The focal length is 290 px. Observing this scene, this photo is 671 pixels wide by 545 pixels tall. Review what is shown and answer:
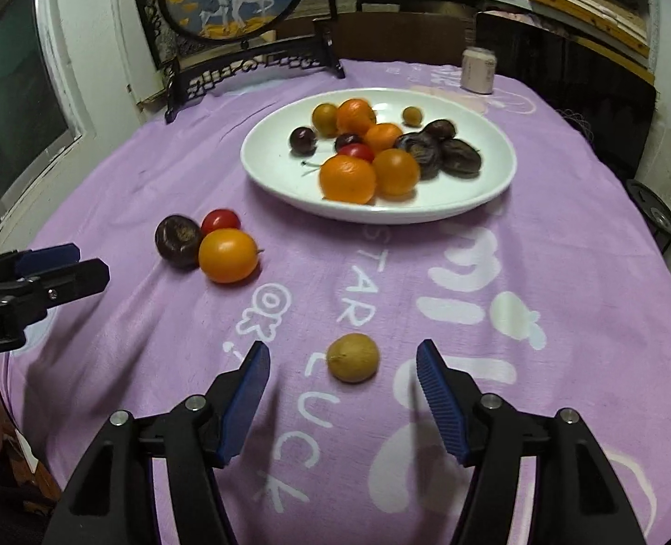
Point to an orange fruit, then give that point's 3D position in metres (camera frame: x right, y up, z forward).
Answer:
(228, 256), at (-0.065, 0.010, 0.167)

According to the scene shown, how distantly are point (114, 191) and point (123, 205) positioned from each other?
0.073 metres

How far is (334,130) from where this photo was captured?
0.275 meters

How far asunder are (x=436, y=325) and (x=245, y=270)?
119 millimetres

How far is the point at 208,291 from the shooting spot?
18.4cm

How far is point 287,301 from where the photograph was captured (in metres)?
0.173

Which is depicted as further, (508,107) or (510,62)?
(510,62)

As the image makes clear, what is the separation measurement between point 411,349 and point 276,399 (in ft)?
0.248

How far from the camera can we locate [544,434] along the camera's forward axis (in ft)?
0.192

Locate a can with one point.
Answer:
(478, 69)

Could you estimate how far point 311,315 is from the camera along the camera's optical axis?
16.6cm

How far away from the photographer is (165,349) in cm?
15.7

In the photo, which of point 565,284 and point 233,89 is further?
point 233,89

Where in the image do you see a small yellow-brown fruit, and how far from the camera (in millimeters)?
(353,358), 127 millimeters

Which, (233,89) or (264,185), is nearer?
(264,185)

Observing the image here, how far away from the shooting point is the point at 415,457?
110mm

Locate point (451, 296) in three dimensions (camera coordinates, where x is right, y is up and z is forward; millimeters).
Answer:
(69, -15, 162)

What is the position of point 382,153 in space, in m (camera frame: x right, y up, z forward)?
(0.035, 0.090, 0.200)

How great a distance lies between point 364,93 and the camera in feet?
1.034

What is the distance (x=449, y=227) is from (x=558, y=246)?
0.308ft

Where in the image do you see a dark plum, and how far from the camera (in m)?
[178, 240], 0.184 m

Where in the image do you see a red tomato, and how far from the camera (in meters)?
[219, 221], 0.192 meters

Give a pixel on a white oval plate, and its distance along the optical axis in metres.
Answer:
(275, 173), 0.243 metres
